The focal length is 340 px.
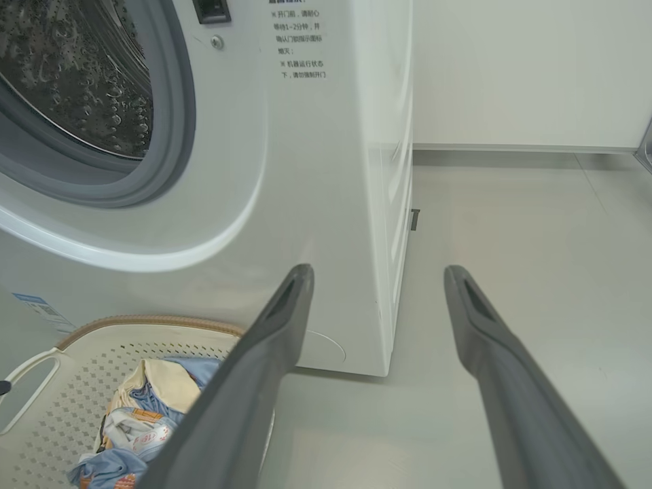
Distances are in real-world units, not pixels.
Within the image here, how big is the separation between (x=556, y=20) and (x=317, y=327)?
0.748 m

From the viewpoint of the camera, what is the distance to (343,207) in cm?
26.5

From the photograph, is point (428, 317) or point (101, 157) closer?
point (101, 157)

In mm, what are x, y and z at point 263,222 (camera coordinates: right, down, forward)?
(-53, -19, 297)

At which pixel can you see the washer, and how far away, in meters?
(312,204), 0.270 meters

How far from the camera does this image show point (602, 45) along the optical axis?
605mm

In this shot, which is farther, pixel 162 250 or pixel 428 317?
pixel 428 317

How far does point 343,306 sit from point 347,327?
3.7 cm

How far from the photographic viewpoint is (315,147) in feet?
0.773

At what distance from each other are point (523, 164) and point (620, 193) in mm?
235

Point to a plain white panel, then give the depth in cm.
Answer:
[542,68], 65.8 cm

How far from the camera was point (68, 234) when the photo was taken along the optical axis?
410 millimetres

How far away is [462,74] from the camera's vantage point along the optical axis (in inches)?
27.81

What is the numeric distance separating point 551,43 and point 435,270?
1.748 ft

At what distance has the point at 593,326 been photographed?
475mm

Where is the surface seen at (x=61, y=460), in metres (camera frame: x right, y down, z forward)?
(-0.318, 0.260, 0.421)

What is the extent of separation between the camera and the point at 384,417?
1.436 ft

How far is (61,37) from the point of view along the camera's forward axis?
512 millimetres

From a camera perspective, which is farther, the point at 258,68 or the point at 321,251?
the point at 321,251
